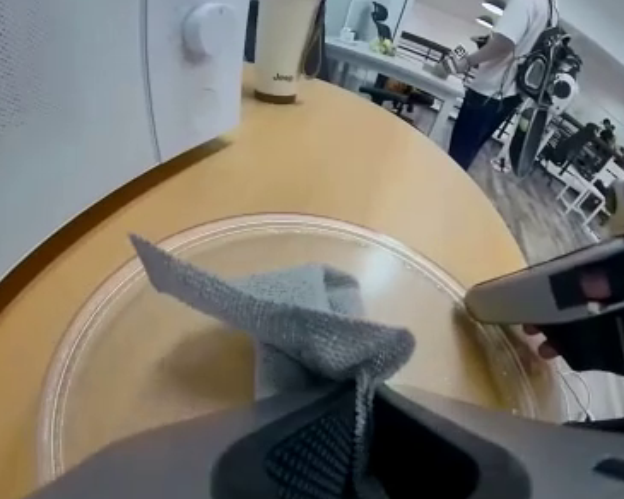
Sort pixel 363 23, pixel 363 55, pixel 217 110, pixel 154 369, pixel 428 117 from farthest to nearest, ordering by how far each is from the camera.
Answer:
pixel 428 117
pixel 363 23
pixel 363 55
pixel 217 110
pixel 154 369

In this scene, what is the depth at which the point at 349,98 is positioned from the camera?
1.548 ft

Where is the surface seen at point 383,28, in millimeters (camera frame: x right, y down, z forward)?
(611, -2183, 2008)

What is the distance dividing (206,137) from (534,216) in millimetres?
2836

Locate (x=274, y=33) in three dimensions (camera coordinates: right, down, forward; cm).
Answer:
(-6.0, -28.8, 29.1)

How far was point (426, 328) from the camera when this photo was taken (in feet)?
0.473

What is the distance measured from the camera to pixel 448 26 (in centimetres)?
300.6

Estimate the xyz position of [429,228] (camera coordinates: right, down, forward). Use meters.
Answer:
(0.107, -0.020, 0.219)

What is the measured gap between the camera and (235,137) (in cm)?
27.6

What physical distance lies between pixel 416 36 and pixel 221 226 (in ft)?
15.886

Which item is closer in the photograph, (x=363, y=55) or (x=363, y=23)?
(x=363, y=55)

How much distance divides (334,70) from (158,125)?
2285 mm

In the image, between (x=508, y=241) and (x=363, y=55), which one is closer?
(x=508, y=241)

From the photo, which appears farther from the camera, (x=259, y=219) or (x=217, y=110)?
(x=217, y=110)

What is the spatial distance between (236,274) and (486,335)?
0.169 meters

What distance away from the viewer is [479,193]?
0.292 metres

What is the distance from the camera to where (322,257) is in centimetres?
17.2

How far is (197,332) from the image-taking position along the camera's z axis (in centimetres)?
12.7

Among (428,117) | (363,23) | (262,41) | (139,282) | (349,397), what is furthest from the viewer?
(428,117)

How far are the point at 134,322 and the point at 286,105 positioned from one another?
0.365 m

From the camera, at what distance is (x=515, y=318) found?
115mm

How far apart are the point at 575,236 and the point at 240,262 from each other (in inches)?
130.41

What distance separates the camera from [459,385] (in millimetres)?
120
